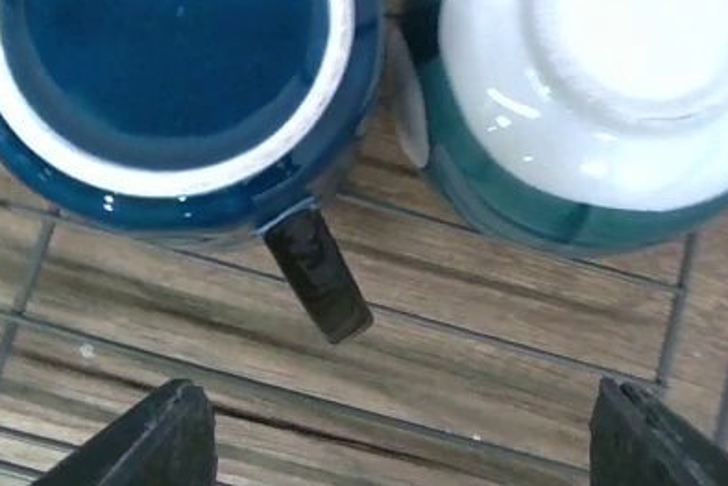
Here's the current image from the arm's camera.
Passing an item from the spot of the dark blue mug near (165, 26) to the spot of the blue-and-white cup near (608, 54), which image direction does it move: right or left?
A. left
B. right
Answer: B
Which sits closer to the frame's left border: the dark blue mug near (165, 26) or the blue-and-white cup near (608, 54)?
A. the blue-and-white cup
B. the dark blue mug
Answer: B
